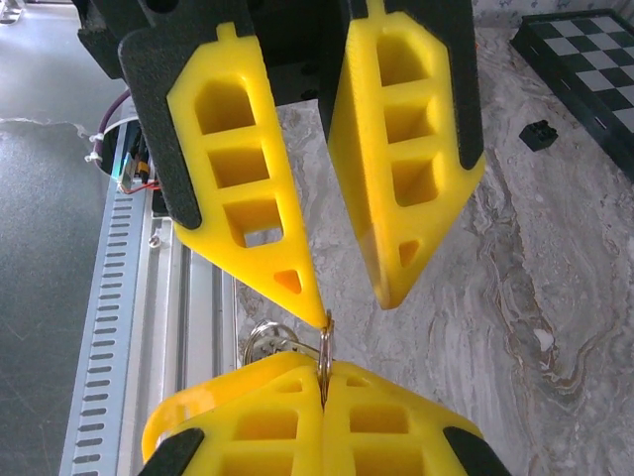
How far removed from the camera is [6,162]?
0.415 m

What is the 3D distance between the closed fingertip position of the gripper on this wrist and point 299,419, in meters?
0.026

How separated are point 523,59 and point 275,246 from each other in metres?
0.690

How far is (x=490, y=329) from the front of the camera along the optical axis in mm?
372

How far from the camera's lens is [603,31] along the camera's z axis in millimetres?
604

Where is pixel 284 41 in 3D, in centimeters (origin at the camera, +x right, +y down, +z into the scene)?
(-0.9, -5.5, 10.7)

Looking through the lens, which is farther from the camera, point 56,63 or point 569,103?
point 569,103

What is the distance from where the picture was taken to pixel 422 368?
13.63 inches

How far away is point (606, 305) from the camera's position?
397mm

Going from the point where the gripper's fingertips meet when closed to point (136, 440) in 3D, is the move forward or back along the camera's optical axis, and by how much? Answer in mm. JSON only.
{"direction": "forward", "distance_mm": 203}

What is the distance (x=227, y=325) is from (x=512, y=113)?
18.83 inches

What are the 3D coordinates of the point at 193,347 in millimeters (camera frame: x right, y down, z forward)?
(-109, 95, 336)

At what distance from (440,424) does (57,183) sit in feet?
1.521

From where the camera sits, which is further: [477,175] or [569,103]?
[569,103]

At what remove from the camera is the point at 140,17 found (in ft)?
0.274

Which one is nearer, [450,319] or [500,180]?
[450,319]

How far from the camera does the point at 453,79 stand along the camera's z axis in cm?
8.2

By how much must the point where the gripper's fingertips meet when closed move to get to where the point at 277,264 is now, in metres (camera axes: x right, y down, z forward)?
(-0.010, -0.030, -0.011)

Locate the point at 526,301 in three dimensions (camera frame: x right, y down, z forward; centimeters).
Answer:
(21.2, 6.4, 39.1)

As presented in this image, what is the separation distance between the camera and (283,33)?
0.104 meters

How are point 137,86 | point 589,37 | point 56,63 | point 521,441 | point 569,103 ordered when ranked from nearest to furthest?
point 137,86, point 521,441, point 56,63, point 569,103, point 589,37

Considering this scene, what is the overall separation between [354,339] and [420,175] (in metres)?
0.284

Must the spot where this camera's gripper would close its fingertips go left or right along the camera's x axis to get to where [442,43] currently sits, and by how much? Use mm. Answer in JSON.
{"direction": "right", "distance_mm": 25}

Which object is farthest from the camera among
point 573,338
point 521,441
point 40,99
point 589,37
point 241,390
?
point 589,37

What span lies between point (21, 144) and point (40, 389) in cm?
27.8

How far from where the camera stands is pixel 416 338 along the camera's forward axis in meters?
0.360

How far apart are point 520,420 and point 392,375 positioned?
11.5 cm
